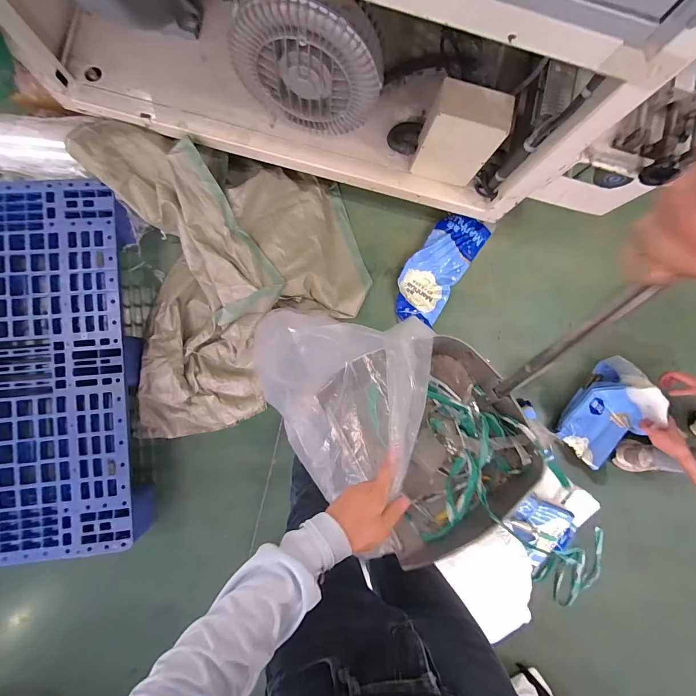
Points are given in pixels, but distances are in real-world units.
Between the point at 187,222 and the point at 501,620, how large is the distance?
158.2cm

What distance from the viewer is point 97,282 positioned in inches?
40.13

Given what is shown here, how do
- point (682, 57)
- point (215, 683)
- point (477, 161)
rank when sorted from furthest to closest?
1. point (477, 161)
2. point (682, 57)
3. point (215, 683)

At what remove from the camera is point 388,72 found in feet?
3.447

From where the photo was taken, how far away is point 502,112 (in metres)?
0.821

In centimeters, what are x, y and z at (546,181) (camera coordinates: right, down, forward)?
(50.2, -42.1, 88.7)

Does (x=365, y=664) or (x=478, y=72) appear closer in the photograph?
(x=365, y=664)

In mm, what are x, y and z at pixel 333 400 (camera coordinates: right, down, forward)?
(-23, 83, 560)

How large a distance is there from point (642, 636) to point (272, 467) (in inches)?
63.32

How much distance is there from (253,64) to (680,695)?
255.3 cm

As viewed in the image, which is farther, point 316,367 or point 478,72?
point 478,72

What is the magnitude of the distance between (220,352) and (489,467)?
36.25 inches

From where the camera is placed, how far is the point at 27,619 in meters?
1.773

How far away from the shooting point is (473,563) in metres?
1.093

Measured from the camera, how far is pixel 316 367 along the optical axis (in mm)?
710

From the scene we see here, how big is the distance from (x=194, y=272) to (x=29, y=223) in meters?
0.449

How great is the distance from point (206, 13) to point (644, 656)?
2.700m

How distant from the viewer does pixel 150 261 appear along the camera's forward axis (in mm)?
1166

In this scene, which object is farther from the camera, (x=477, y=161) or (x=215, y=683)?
(x=477, y=161)

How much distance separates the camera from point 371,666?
38.5 centimetres

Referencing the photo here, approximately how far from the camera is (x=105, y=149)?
99.4 cm

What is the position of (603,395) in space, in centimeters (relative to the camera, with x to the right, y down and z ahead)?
(90.4, 16.9, 124.0)

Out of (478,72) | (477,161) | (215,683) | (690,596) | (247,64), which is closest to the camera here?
(215,683)
